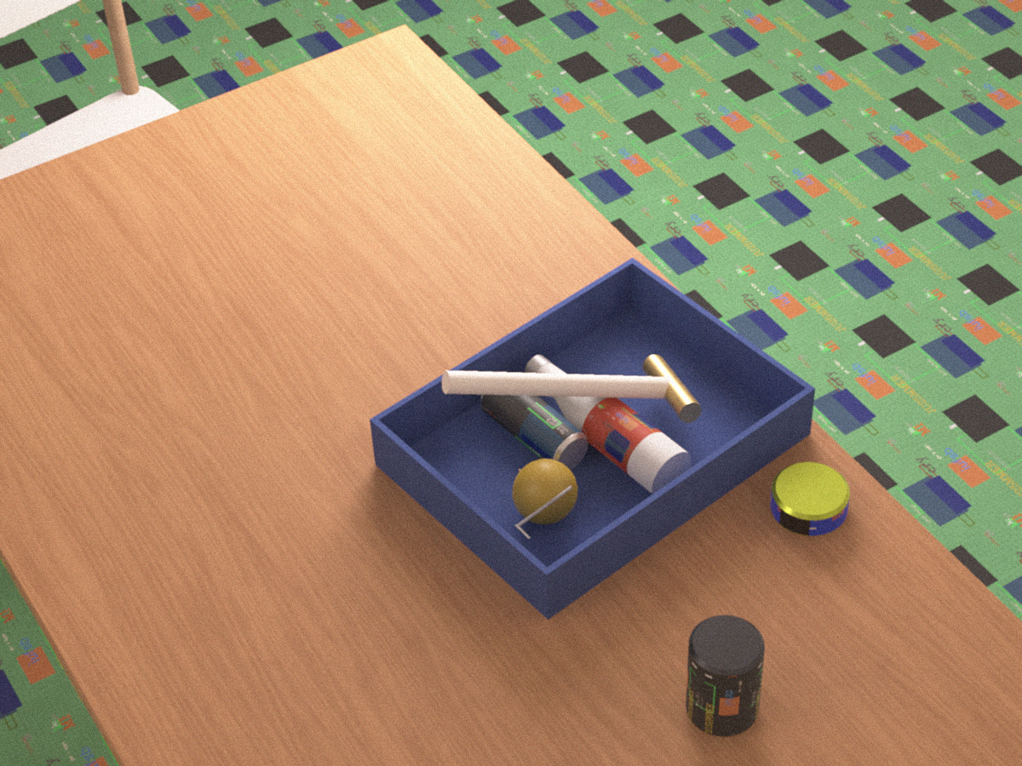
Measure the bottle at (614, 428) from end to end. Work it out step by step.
True size ~ 15.0 cm
Edge pixels: (574, 397), (675, 477)
Size in pixels = sqrt((675 - 574)**2 + (477 - 397)**2) = 129 px
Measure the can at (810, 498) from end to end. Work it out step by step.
True size ~ 8.4 cm
Edge pixels: (771, 494), (848, 503)
Size in pixels = sqrt((848 - 771)**2 + (503 - 494)**2) = 78 px
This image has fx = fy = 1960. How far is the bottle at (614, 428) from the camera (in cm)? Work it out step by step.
Depth = focal length * true size / size in pixels = 1960 * 15.0 / 129 = 227.9 cm
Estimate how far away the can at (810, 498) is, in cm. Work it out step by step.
Depth = focal length * true size / size in pixels = 1960 * 8.4 / 78 = 211.1 cm
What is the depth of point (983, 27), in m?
3.992
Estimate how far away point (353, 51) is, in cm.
280.1
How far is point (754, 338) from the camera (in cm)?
337.7
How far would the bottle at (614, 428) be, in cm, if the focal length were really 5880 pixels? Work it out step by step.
Depth = focal length * true size / size in pixels = 5880 * 15.0 / 129 = 683.7 cm
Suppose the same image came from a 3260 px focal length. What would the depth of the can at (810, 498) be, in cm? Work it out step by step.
Depth = focal length * true size / size in pixels = 3260 * 8.4 / 78 = 351.1 cm
